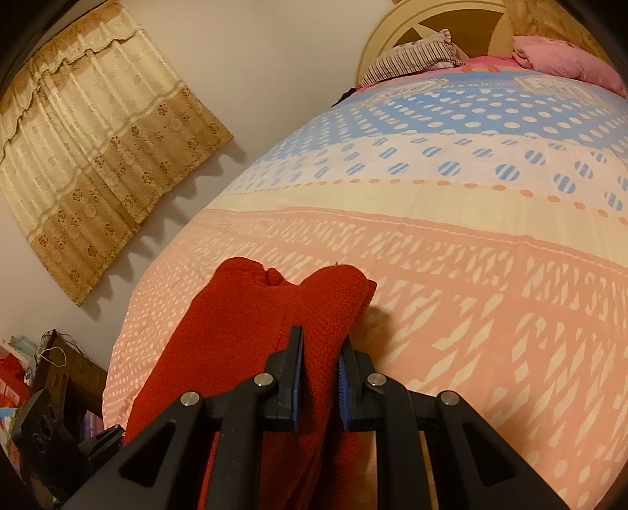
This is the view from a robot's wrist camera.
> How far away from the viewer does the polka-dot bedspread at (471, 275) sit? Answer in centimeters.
It's 15.0 centimeters away.
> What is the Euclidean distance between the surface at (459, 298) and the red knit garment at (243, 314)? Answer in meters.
Around 0.167 meters.
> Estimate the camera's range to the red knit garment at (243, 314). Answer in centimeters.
19.4 centimeters, roughly.
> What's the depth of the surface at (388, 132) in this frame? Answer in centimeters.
The camera is 39.2 centimeters from the surface at (388, 132).
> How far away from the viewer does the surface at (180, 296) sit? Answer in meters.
The camera is 0.371 meters from the surface at (180, 296).
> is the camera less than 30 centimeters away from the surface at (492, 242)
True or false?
true
